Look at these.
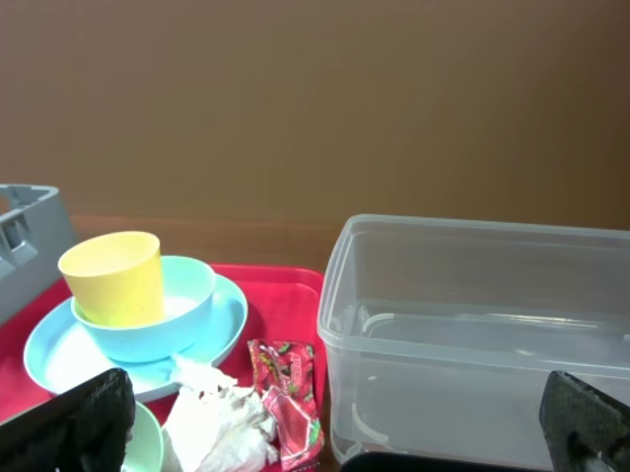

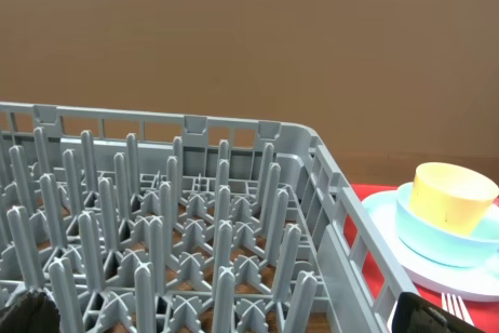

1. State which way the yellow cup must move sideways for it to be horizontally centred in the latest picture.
left
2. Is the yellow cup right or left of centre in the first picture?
left
